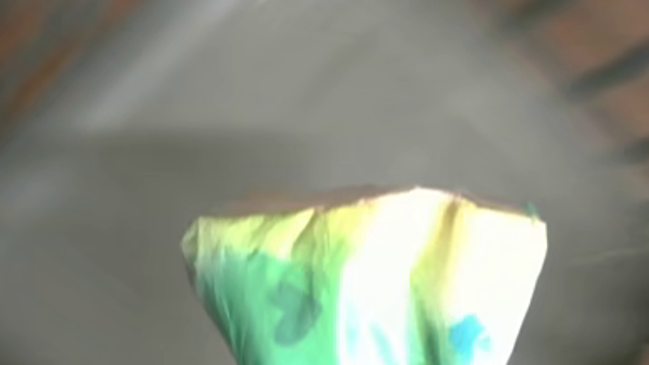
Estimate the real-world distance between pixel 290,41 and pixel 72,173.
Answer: 3.1 inches.
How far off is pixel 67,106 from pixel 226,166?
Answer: 1.9 inches.
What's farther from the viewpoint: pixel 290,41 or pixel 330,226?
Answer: Pixel 290,41.
